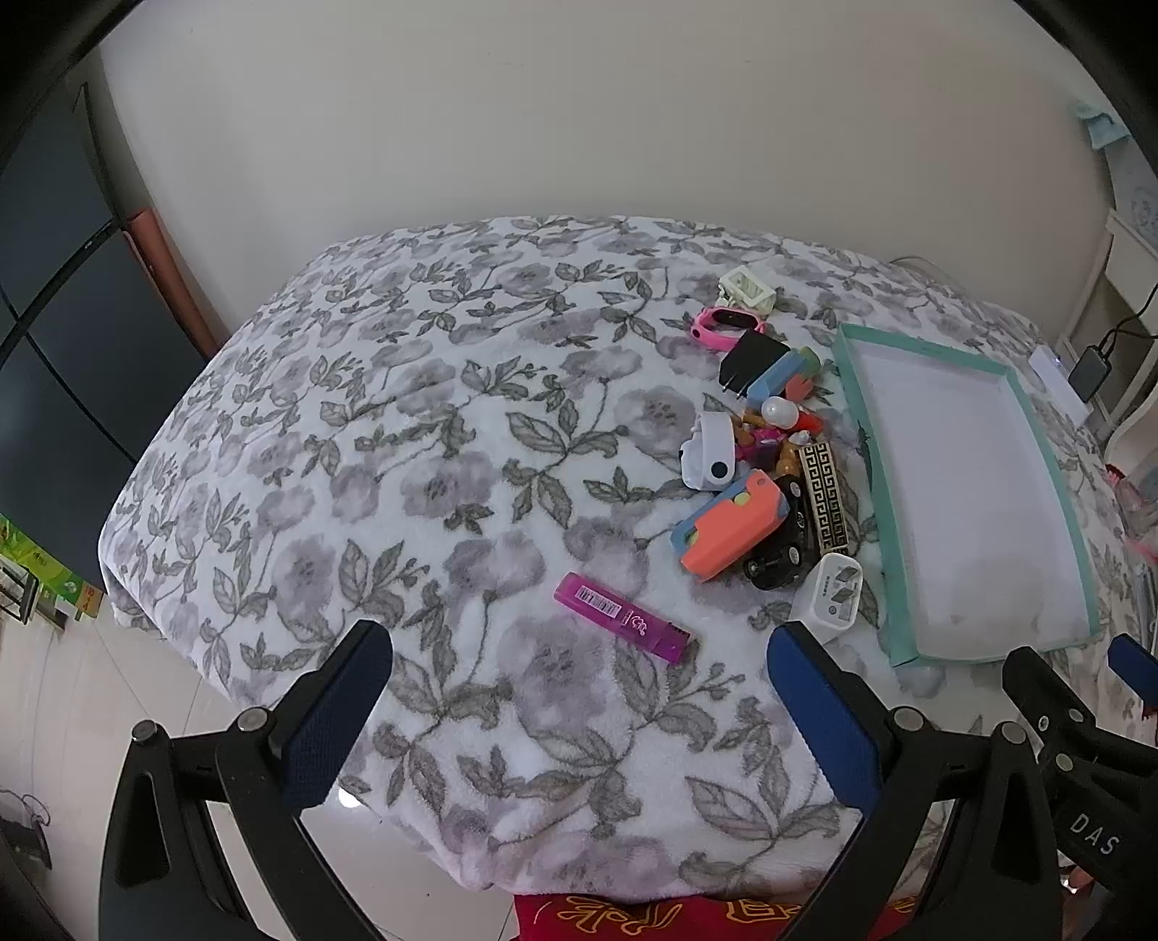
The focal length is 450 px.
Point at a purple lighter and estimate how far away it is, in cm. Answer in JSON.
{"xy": [588, 599], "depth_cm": 24.7}
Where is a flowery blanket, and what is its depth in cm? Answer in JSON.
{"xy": [452, 420], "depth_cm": 34.6}
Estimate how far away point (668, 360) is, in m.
0.359
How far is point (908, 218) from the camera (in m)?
0.391
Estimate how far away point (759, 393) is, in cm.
28.6
